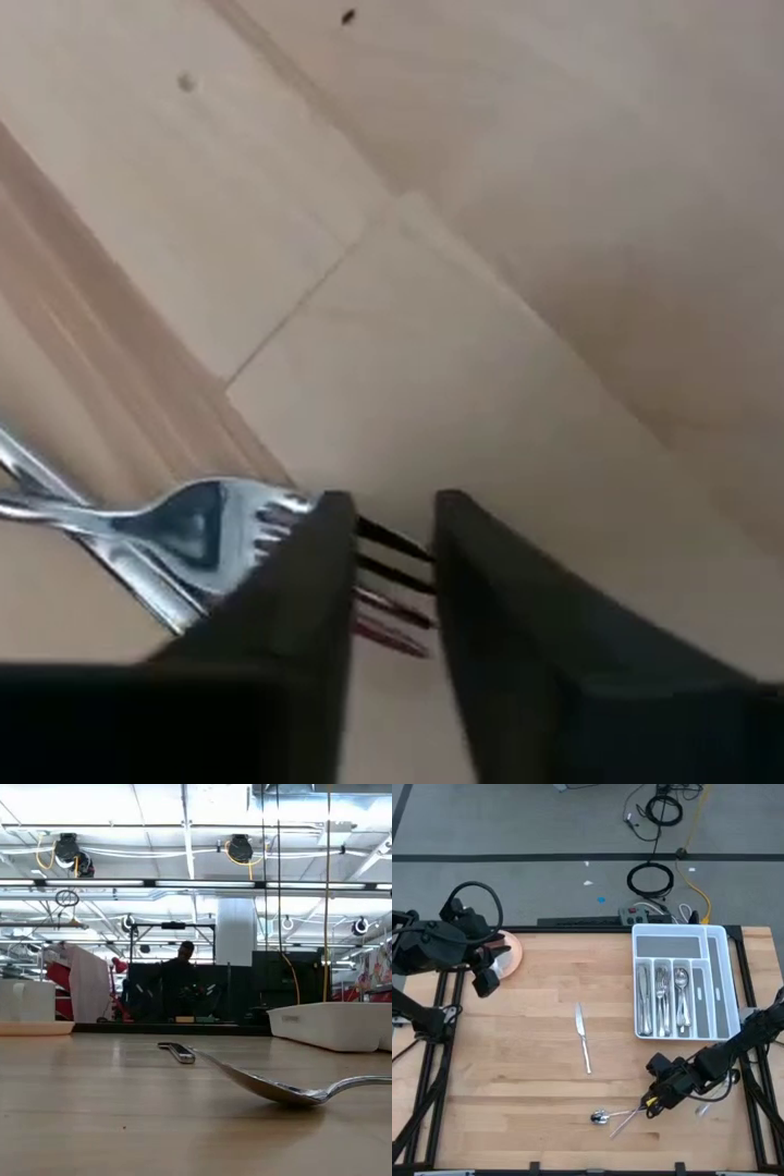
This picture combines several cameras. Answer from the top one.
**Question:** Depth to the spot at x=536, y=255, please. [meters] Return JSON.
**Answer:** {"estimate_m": 0.098}

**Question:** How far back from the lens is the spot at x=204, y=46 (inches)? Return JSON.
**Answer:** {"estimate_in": 4.4}

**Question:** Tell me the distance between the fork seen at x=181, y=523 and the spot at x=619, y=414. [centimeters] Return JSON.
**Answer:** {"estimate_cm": 7.1}

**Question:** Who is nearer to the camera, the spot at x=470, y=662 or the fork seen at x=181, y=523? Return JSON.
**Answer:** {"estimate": "spot at x=470, y=662"}

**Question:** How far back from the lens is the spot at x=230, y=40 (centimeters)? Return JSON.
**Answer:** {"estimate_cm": 10.9}

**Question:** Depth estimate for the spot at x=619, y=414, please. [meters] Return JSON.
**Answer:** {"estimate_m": 0.098}

